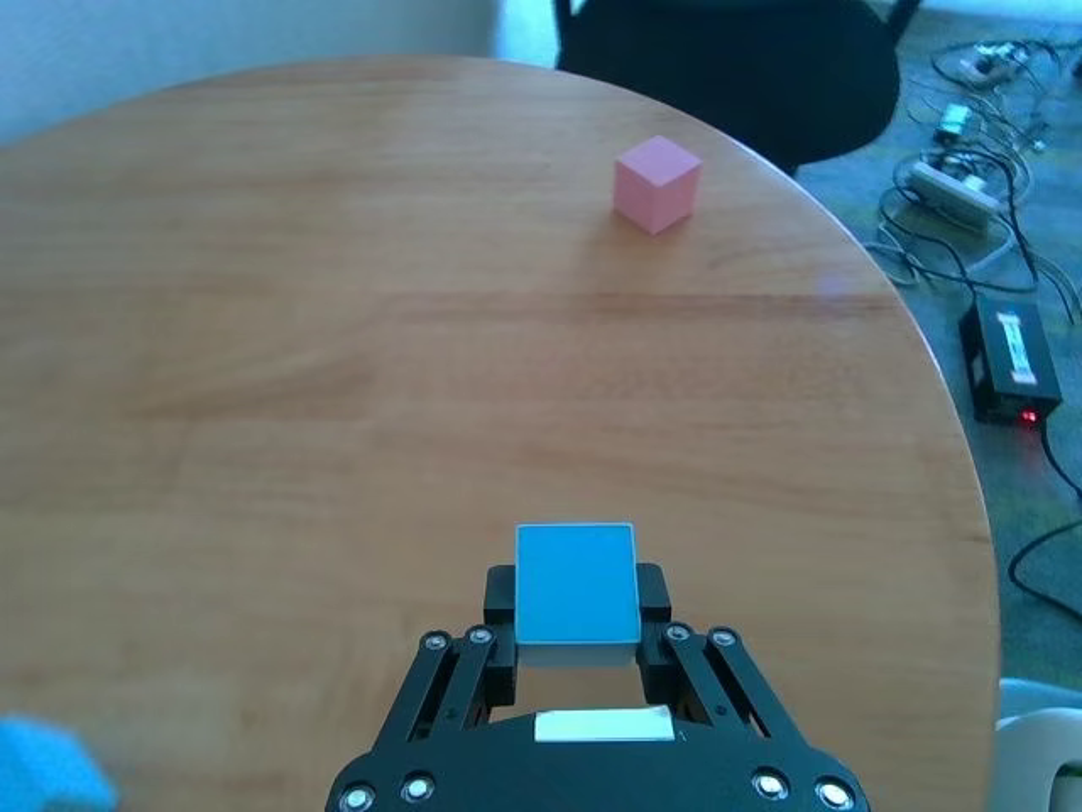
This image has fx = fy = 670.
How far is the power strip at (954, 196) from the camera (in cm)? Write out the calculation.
Actual size: about 18.7 cm
Endpoints: (910, 175), (993, 216)
Size in pixels = sqrt((993 - 910)^2 + (216 - 175)^2) = 93 px
Distance from the camera = focal length * actual size / size in pixels = 670 * 18.7 / 93 = 134.7 cm
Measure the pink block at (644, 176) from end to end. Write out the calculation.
Actual size: about 4.6 cm
Endpoints: (619, 159), (692, 208)
Size in pixels = sqrt((692 - 619)^2 + (208 - 159)^2) = 88 px
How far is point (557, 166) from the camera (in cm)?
37.2
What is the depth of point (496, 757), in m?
0.10
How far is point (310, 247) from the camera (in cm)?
34.5
